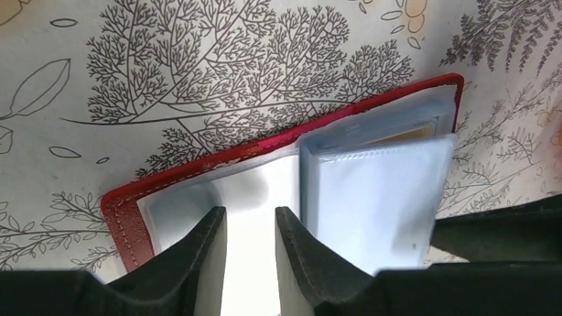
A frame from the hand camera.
### Give me the depth of the red cover located at (x=122, y=214).
a) 9.1 centimeters b) 28.7 centimeters c) 19.6 centimeters d) 13.3 centimeters
d

### Left of the end effector or right of it, where's the red cover located at (x=122, y=214)?
a) left b) right
a

